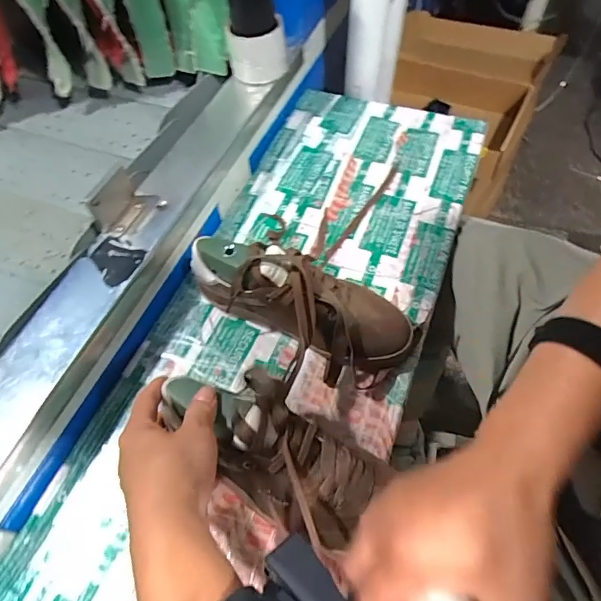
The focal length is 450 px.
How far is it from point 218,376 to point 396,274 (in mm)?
257

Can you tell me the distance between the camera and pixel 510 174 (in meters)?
1.67

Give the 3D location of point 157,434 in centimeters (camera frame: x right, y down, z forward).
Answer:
(-10.6, 10.0, 33.6)

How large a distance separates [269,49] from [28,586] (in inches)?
28.16

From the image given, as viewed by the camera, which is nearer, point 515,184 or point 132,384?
point 132,384

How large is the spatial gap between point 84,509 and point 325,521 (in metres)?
0.25

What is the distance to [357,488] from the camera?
15.61 inches

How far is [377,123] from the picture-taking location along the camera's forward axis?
0.75 meters

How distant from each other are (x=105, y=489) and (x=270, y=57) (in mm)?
621

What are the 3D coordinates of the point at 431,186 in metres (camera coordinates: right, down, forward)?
(0.193, -0.167, 0.666)

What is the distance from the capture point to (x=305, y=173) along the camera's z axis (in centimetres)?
70.3

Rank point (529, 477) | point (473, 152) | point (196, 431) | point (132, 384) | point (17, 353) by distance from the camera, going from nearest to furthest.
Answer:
point (529, 477), point (196, 431), point (17, 353), point (132, 384), point (473, 152)

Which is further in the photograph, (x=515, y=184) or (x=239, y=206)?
(x=515, y=184)

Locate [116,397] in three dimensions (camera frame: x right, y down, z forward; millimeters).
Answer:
(-211, 112, 521)

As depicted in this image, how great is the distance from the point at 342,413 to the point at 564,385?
0.25 m

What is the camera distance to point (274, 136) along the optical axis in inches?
29.54

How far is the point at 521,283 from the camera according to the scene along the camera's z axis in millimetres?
527

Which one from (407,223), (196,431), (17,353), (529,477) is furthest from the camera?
(407,223)

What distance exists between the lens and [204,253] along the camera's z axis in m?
0.50

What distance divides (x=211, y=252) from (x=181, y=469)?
254 millimetres

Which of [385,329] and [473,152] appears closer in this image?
[385,329]

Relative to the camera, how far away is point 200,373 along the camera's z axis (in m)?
0.53

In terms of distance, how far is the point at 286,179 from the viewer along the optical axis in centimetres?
69.9
